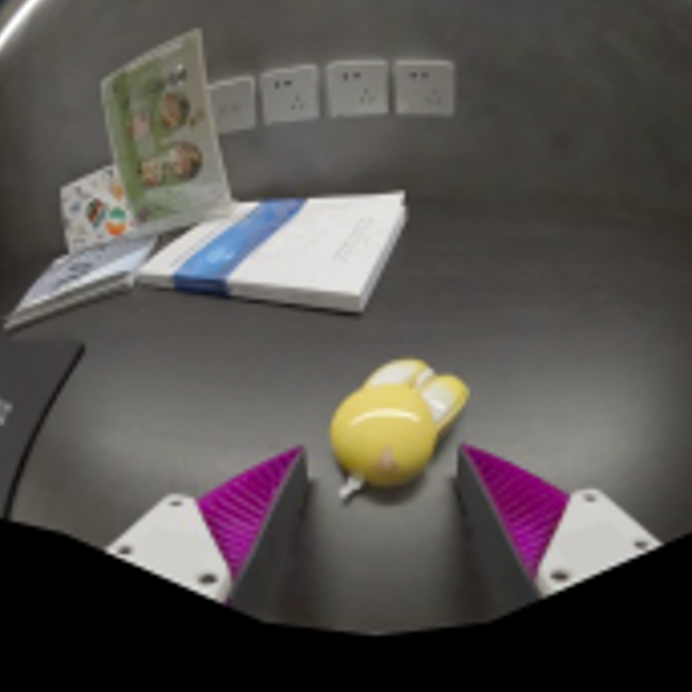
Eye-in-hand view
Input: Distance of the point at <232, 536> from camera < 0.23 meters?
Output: Yep.
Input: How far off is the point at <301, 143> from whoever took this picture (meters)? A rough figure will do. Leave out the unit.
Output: 0.49
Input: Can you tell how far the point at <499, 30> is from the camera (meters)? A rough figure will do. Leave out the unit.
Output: 0.33
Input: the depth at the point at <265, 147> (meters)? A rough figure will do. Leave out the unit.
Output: 0.50
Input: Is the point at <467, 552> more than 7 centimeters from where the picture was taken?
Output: Yep.
